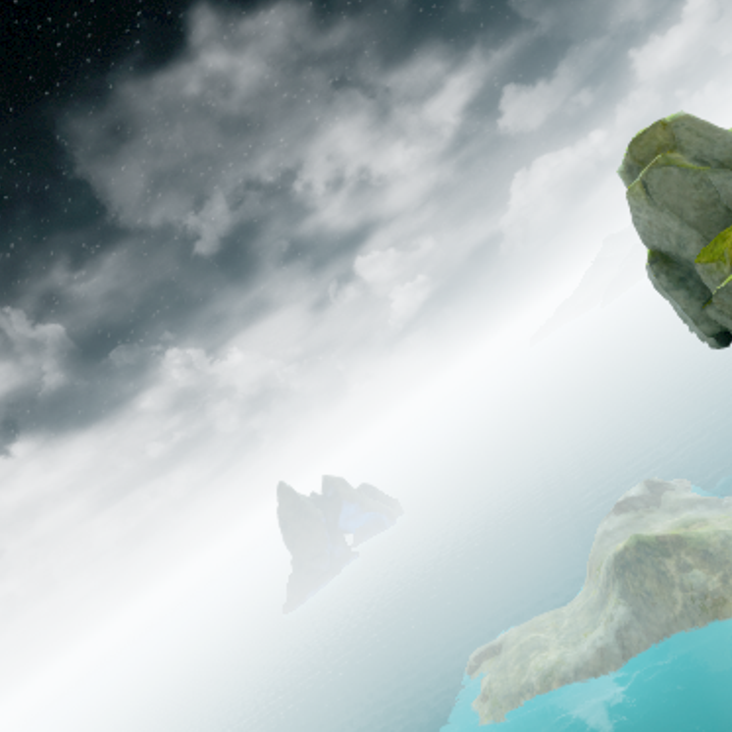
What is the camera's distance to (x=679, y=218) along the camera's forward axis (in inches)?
650

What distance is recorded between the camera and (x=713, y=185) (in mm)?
15943

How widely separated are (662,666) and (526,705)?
13575 mm

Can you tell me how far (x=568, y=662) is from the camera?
195ft

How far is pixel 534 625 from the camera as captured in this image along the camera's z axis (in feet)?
230

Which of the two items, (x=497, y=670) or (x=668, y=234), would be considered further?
(x=497, y=670)

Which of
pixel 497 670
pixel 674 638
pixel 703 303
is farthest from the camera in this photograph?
pixel 497 670

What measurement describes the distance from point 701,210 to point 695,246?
36.2 inches

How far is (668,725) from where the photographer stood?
162 feet

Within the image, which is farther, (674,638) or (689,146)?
(674,638)

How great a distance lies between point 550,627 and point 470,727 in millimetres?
13407

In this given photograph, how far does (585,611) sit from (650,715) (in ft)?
50.9

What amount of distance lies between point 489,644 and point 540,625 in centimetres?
818

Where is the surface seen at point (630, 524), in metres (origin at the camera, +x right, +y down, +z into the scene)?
(29.90, 17.94, 71.16)

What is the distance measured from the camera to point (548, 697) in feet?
192

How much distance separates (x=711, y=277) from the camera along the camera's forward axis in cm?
1502

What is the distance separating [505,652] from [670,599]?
68.8ft

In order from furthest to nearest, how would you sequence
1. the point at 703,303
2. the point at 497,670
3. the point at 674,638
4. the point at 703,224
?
the point at 497,670
the point at 674,638
the point at 703,303
the point at 703,224

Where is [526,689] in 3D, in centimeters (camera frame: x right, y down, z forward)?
(1560, 3133, 6082)

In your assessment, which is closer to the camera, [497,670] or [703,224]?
[703,224]

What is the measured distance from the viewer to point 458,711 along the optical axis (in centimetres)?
6748

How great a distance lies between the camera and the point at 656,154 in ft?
57.2

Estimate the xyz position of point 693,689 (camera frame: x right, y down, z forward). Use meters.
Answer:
(26.10, 25.77, 50.24)
